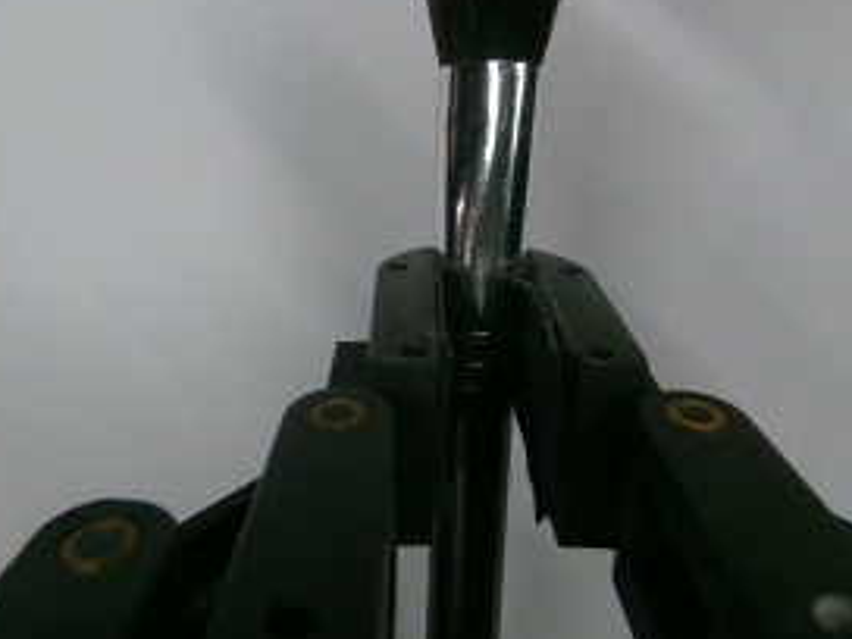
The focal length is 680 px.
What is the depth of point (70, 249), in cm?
14.8
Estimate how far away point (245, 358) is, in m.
0.146
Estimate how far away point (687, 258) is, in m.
0.148
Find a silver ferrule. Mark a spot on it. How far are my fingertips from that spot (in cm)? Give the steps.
Where the fingertips would meet: at (472, 321), depth ≈ 11.2 cm
Silver ferrule: at (490, 86), depth ≈ 8.3 cm
Ahead = object depth − fingertip depth = 8.3 − 11.2 = -2.9 cm
Right of the fingertips ≈ 0.0 cm
Down from the fingertips ≈ -3.0 cm
Distance = √(ahead² + right² + down²) = √((-2.9)² + 0.0² + (-3.0)²) = 4.2 cm
